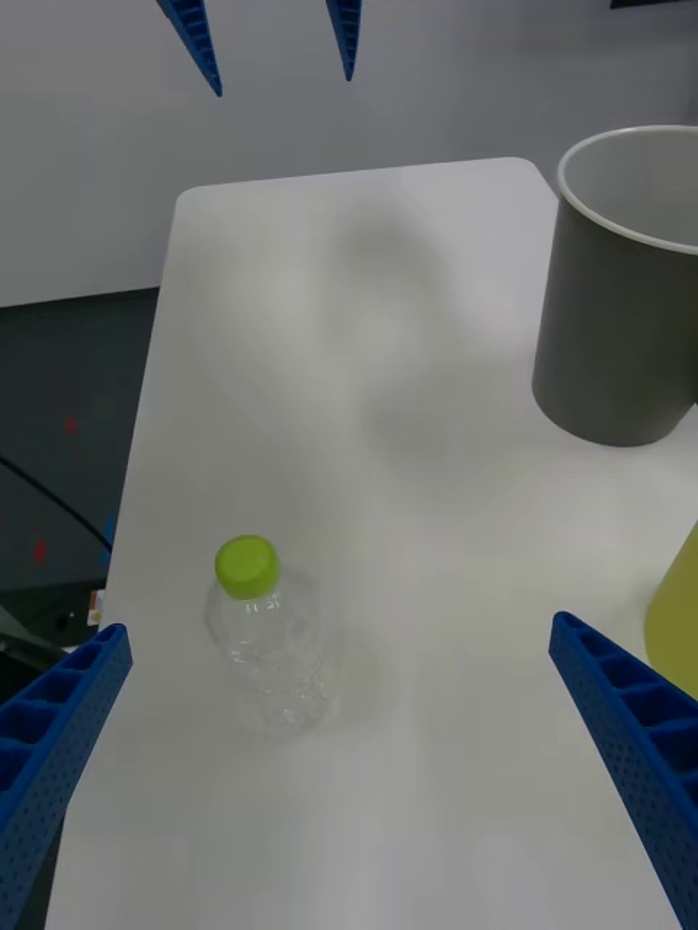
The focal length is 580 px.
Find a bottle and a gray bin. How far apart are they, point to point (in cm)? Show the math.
Bottle: pixel (269, 647), depth ≈ 30.0 cm
Gray bin: pixel (626, 291), depth ≈ 43.0 cm
Gap in the image plane ≈ 34.1 cm
Depth gap = 43.0 - 30.0 = 13.0 cm
Total distance = √(gap in the image plane² + depth gap²) = √(34.1² + 13.0²) = 36.5 cm
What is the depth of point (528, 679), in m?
0.434
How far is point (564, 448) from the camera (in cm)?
57.3
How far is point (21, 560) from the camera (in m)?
1.340
